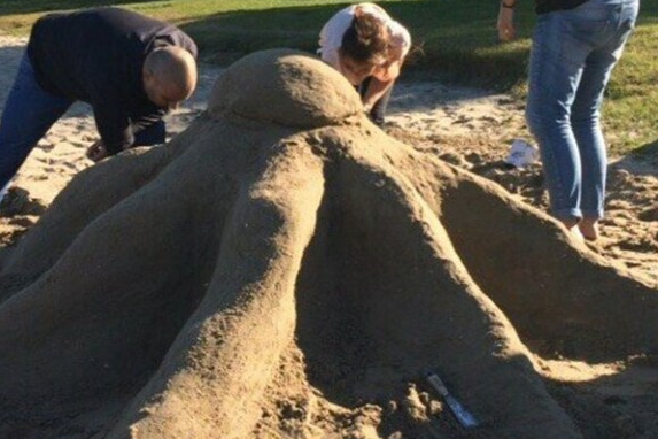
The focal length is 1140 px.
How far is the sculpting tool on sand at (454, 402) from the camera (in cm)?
342.7
